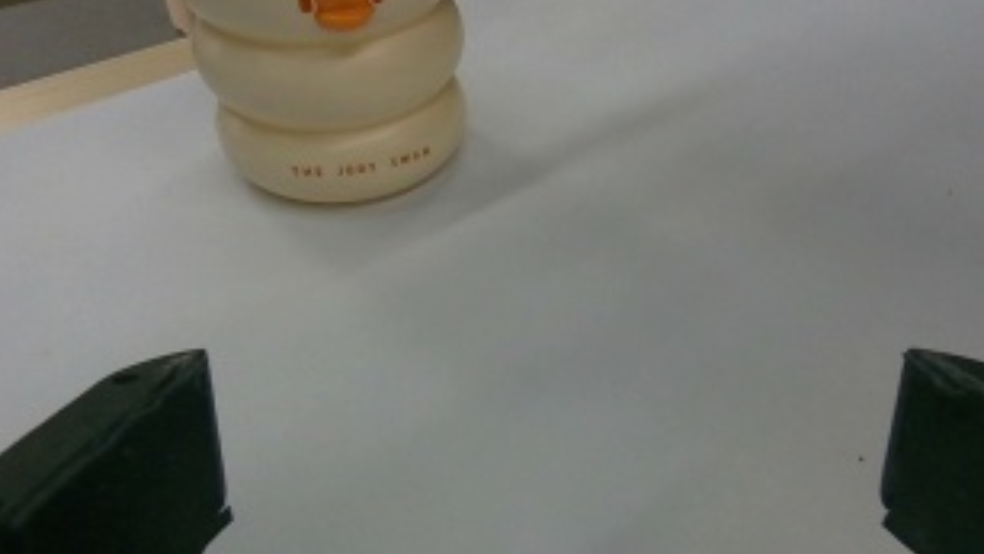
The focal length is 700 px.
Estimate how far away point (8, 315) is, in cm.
24.1
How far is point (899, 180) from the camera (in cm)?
29.7
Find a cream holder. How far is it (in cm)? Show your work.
Location: (334, 75)
Opposite edges: (200, 72), (456, 72)
Apparent size = 456 − 200 = 256 px
Real size ≈ 9.3 cm
Distance = focal length × real size ÷ apparent size = 700 × 9.3 ÷ 256 = 25.4 cm
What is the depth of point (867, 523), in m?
0.19
